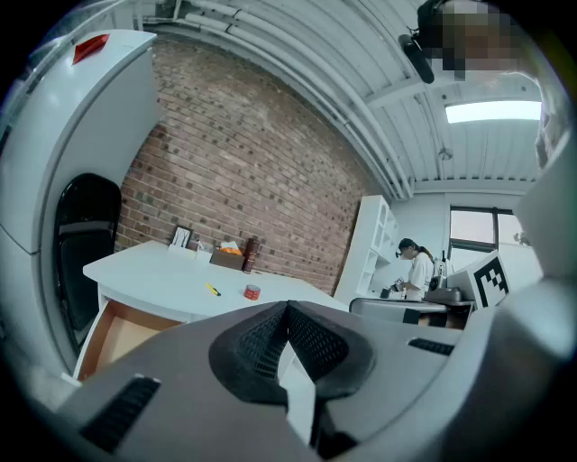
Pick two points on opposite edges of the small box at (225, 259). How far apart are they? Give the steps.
Physical span ≈ 19.8 cm
Edge pixels: (212, 256), (243, 263)
Apparent span = √((243 − 212)² + (263 − 256)²) = 32 px
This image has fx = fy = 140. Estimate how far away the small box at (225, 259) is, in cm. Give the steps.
Depth = focal length × physical span ÷ apparent span = 140 × 19.8 ÷ 32 = 86.6 cm
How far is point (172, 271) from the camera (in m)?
0.450
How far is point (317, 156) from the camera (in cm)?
129.0
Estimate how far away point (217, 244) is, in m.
0.881
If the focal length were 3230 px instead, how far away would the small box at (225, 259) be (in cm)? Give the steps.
Depth = focal length × physical span ÷ apparent span = 3230 × 19.8 ÷ 32 = 1998.6 cm
